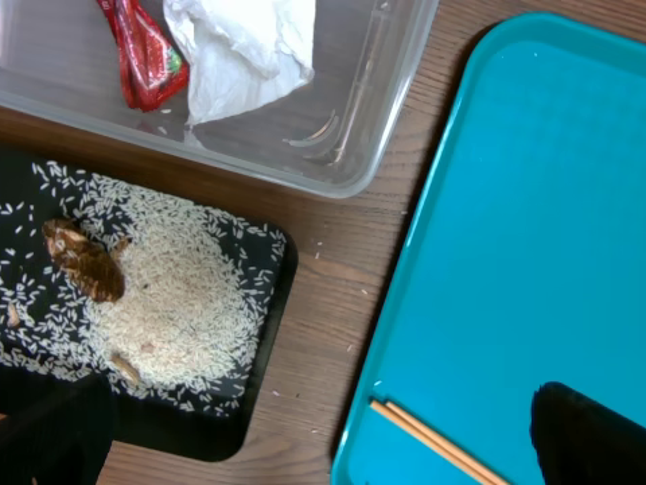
The red wrapper at (143, 61) to the rice at (178, 297), how far (centimetres)? Answer in a sentence.
That's roughly 16.5 cm.
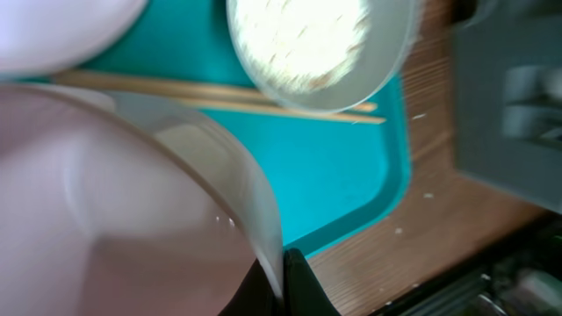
The pale-pink bowl at (115, 229) to pixel (470, 183), how far (centimetres)? Answer in a sentence.
That's roughly 35.5 cm.
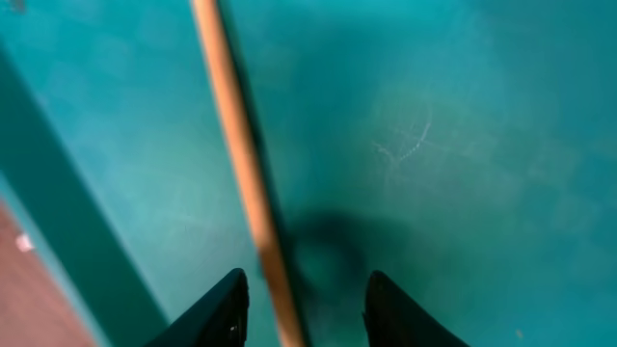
The chopstick at (241, 165) to pixel (205, 26), how far (centimetres)? Answer in a sentence.
That's roughly 4.2 cm.
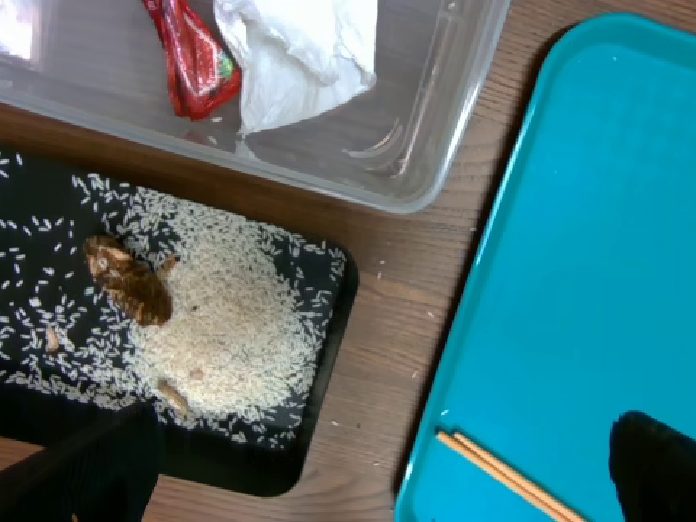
Pixel (660, 32) to the red wrapper at (192, 65), how far (centimetres)? Answer in a sentence.
That's roughly 28.9 cm.
